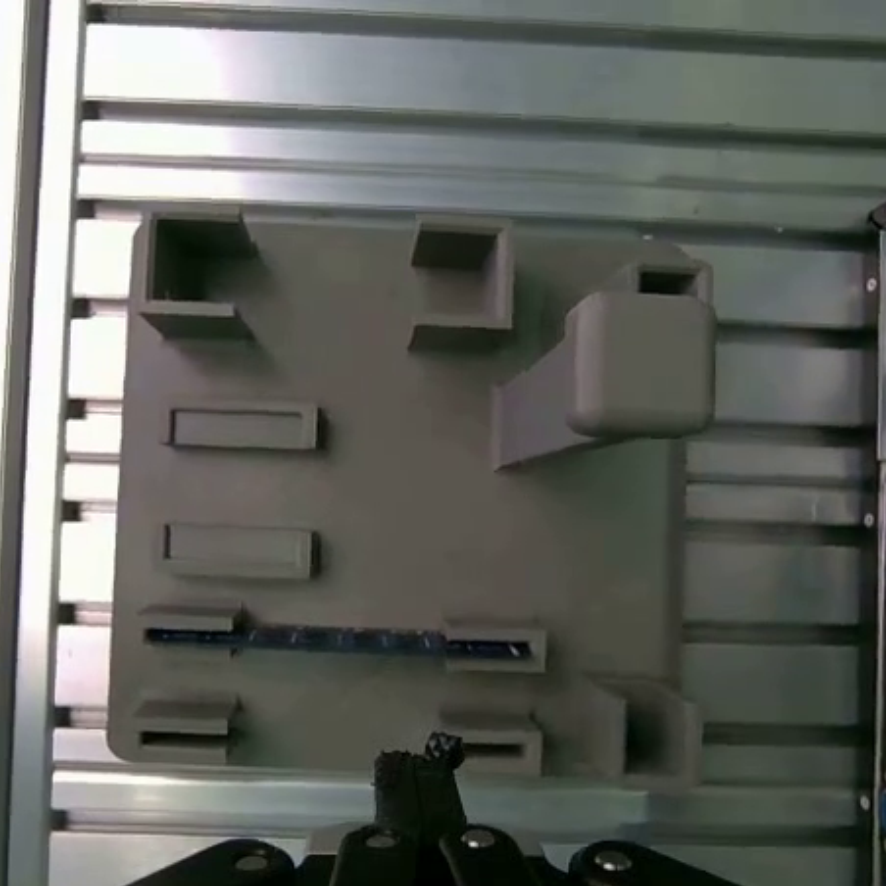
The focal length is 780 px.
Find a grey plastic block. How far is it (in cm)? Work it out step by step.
Pixel: (257, 426)
Endpoints: (165, 423), (318, 427)
Apparent size = sqrt((318 - 165)^2 + (427 - 423)^2) = 153 px
Physical size ≈ 5.6 cm
Distance = focal length * physical size / apparent size = 780 * 5.6 / 153 = 28.5 cm
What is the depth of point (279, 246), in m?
0.300
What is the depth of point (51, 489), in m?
0.302
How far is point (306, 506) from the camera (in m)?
0.296
